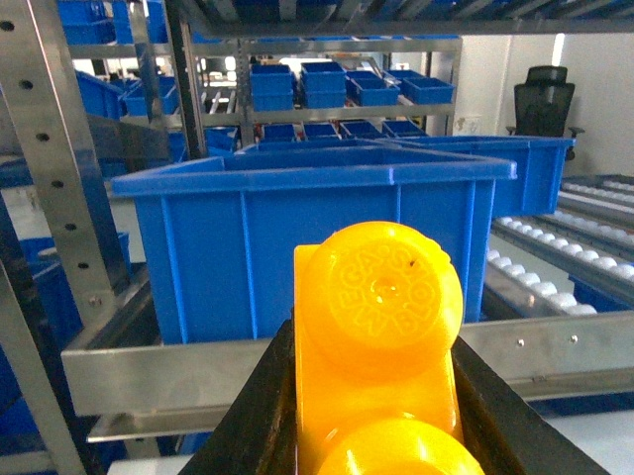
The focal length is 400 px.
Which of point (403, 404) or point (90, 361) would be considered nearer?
point (403, 404)

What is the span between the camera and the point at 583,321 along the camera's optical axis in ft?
1.346

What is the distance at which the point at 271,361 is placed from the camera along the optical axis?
0.072m

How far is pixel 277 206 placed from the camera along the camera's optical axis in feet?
1.130

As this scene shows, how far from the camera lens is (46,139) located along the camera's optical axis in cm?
40.5

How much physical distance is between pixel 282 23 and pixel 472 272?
31.16 inches

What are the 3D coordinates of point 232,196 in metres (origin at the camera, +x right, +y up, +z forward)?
(-0.078, 0.042, 0.337)

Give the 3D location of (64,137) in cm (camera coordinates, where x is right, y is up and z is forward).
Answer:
(-26.2, 11.0, 40.2)

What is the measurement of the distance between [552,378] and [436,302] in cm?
46.2

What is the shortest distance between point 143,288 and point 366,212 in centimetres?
32.6

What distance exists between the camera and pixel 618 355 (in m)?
0.429

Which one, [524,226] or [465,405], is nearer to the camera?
[465,405]

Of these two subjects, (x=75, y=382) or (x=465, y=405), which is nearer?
(x=465, y=405)

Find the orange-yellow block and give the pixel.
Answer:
(381, 297)

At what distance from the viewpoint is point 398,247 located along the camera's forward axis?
0.069 metres

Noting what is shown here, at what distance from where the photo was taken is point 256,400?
0.215 ft

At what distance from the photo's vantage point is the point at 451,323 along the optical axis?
6.7cm

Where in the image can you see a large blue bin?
(318, 237)

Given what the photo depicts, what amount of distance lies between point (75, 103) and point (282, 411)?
0.464m
